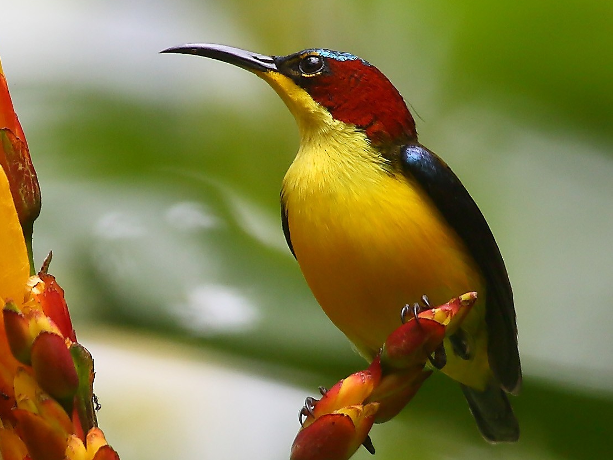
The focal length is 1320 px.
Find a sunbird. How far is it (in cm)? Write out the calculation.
Pixel: (387, 222)
Endpoints: (230, 46), (516, 437)
Span in the image = √((516 - 230)² + (437 - 46)²) = 484 px
Real span ≈ 7.7 cm
Depth = focal length · real span / span in the image = 1320 · 7.7 / 484 = 21.0 cm
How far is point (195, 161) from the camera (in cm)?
28.4
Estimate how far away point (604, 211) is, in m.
0.270
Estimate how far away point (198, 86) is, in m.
0.296
